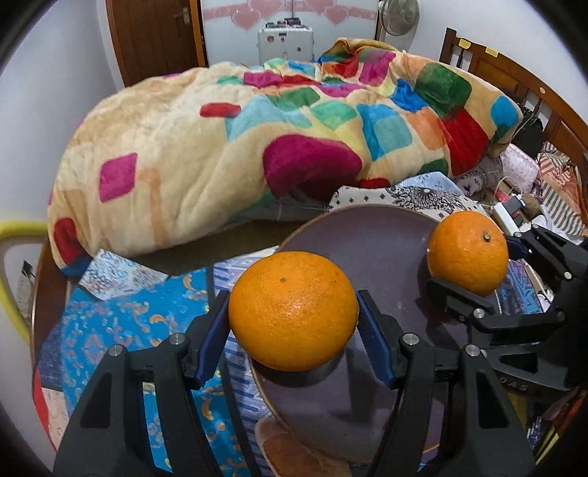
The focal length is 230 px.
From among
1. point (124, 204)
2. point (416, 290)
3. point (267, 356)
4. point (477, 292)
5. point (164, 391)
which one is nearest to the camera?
point (164, 391)

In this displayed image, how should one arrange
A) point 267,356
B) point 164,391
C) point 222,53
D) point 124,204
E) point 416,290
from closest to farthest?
point 164,391
point 267,356
point 416,290
point 124,204
point 222,53

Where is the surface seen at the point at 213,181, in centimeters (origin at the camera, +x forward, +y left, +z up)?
(28.9, 11.0, 7.6)

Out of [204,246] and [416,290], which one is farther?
[204,246]

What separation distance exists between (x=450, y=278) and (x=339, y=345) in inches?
3.40

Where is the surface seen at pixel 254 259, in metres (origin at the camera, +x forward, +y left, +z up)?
(0.184, 0.033, -0.019)

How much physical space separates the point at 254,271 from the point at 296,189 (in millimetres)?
226

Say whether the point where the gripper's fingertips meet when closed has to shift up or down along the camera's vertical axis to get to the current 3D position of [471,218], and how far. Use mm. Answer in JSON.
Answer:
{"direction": "up", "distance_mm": 47}

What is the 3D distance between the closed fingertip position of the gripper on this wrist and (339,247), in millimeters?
58

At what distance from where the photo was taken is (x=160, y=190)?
11.44 inches

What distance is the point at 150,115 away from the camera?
1.240 feet

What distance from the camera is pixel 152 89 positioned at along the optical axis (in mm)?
462

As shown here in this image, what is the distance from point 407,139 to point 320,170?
225 mm

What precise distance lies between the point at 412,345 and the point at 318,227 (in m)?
0.120

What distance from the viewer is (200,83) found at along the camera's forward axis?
1.662 ft

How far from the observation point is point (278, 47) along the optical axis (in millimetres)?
1051

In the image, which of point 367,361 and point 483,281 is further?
point 367,361

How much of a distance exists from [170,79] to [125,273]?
0.648 meters

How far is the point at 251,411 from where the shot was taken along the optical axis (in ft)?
0.370

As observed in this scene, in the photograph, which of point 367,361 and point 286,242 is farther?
point 286,242

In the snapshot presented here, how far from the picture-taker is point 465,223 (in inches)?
4.71

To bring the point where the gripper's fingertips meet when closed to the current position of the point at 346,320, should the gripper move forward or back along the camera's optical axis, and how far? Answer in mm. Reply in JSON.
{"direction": "back", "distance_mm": 40}

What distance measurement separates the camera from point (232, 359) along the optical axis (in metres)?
0.135

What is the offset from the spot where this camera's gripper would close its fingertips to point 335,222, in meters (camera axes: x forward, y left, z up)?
(0.046, -0.032, 0.046)

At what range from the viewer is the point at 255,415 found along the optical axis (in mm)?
111

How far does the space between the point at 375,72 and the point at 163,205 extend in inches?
27.56

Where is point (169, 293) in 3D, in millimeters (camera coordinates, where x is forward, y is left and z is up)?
(161, 103, -47)
